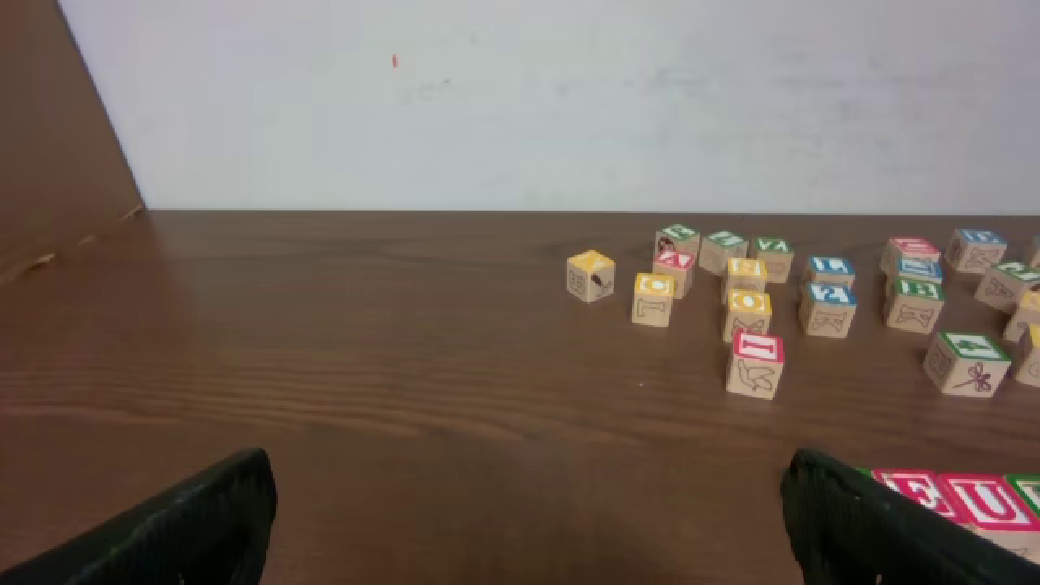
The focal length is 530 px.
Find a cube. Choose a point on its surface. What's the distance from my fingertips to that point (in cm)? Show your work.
Where the fingertips would meet: pixel (518, 479), depth ≈ 9.5 cm
Cube: pixel (756, 356), depth ≈ 33.5 cm
Forward = object depth - fingertip depth = 33.5 - 9.5 = 24.0 cm
Right of the fingertips ≈ 14.9 cm
Down from the fingertips ≈ 0.7 cm
Total distance = √(forward² + right² + down²) = √(24.0² + 14.9² + 0.7²) = 28.3 cm
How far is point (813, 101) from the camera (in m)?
0.540
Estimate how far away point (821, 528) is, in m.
0.084
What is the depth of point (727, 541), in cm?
25.9
